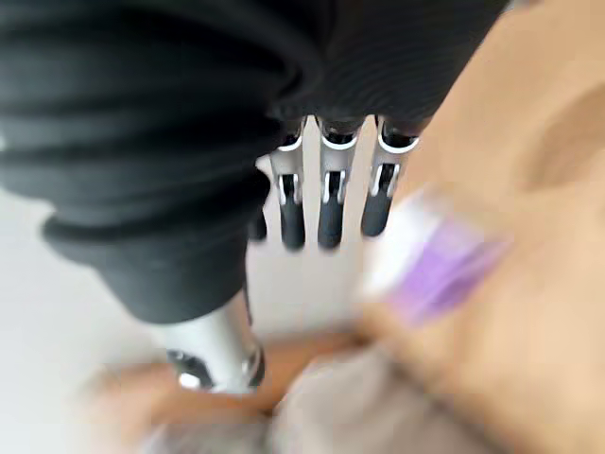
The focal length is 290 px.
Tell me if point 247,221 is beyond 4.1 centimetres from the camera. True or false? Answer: true
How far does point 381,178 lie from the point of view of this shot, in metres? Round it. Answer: ~0.14 metres
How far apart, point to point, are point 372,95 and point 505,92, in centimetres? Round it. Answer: ~43 centimetres
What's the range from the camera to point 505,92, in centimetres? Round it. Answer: ~38 centimetres
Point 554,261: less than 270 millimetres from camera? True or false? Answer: false
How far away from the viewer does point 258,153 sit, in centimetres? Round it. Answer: ~6 centimetres
